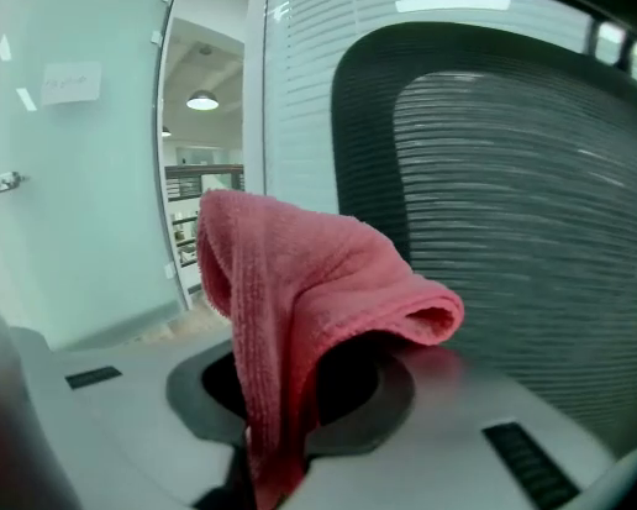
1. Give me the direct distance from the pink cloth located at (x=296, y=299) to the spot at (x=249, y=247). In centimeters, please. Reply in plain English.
The 3D distance between the pink cloth located at (x=296, y=299) and the spot at (x=249, y=247) comes to 2.8 cm.
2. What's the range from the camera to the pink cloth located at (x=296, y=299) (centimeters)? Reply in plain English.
The camera sees the pink cloth located at (x=296, y=299) at a depth of 7.6 cm.
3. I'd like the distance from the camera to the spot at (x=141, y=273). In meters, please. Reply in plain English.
In this image, the depth of the spot at (x=141, y=273) is roughly 0.772 m.
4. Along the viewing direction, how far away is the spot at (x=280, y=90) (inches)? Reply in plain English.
From where the picture was taken, the spot at (x=280, y=90) is about 8.5 in away.
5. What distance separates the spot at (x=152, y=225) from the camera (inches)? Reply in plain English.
The camera sees the spot at (x=152, y=225) at a depth of 30.2 in.
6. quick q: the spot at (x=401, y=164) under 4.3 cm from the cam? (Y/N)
N
